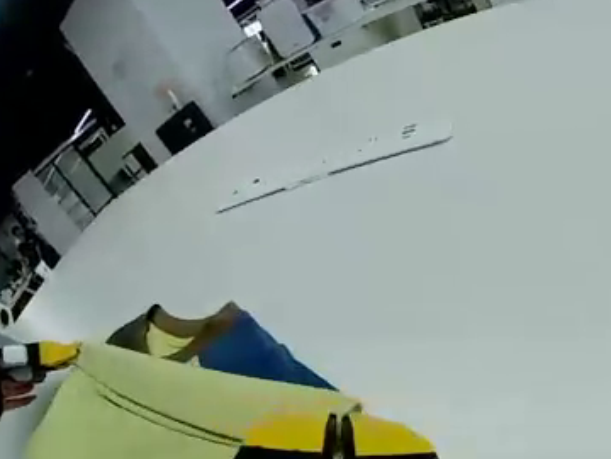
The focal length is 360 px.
the spot at pixel (397, 4) depth estimate - 1866 mm
deeper of the spot at pixel (411, 419) and the pale template strip seen at (331, 165) - the pale template strip seen at (331, 165)
measured depth of the spot at pixel (442, 162) - 240 mm
farther from viewpoint the yellow garment seen at (136, 439) vs the white pillar seen at (153, 39) - the white pillar
line length the white pillar seen at (153, 39) to the pale template strip seen at (331, 165) - 2744 mm
the spot at pixel (465, 306) depth value - 142 mm
the spot at pixel (311, 376) distance to camera - 158 mm
